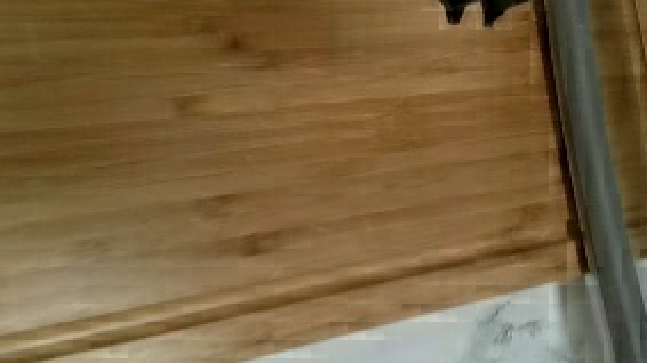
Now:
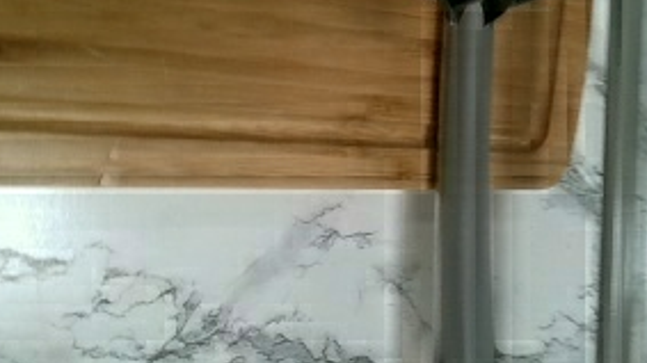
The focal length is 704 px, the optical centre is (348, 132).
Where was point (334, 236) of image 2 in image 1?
[510, 330]
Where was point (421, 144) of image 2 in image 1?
[567, 237]
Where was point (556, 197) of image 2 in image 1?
out of view
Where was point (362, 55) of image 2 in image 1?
[506, 177]
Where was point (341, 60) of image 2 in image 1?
[492, 185]
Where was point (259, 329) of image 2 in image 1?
out of view
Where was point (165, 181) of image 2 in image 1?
[387, 318]
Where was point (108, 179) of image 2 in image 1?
[348, 326]
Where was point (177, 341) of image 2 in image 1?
out of view
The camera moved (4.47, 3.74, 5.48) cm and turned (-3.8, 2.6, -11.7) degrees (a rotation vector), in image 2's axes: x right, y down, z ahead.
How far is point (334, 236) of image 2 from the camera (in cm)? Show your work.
Match in image 1: (510, 330)
Lens distortion: small
With the camera's turn undone = (510, 330) rotated by (3.8, -2.6, 11.7) degrees = (437, 304)
Parallax in x = 437 − 334 = 103 px
Pixels from centre = 437 − 348 = 89 px
Depth = (focal length × move right − pixels from centre × move ahead) ÷ parallax = (704 × 4.47 − 89 × 5.48) ÷ 103 = (3146.88 − 487.72) ÷ 103 = 2659.16 ÷ 103 = 25.8 cm
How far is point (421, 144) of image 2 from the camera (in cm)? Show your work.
Match in image 1: (567, 237)
Lens distortion: small
With the camera's turn undone = (567, 237) rotated by (3.8, -2.6, 11.7) degrees = (510, 227)
Parallax in x = 510 − 421 = 89 px
Pixels from centre = 510 − 348 = 162 px
Depth = (focal length × move right − pixels from centre × move ahead) ÷ parallax = (704 × 4.47 − 162 × 5.48) ÷ 89 = (3146.88 − 887.76) ÷ 89 = 2259.12 ÷ 89 = 25.4 cm
